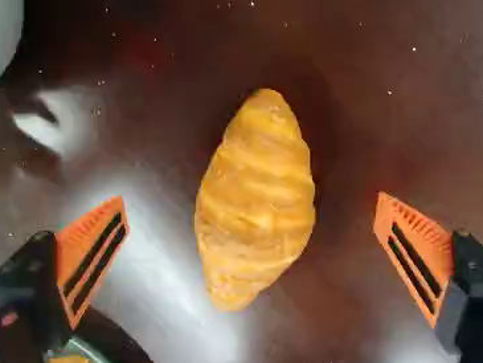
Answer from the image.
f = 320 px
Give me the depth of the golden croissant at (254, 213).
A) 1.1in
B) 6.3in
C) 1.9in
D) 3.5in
B
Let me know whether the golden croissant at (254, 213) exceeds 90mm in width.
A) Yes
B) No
B
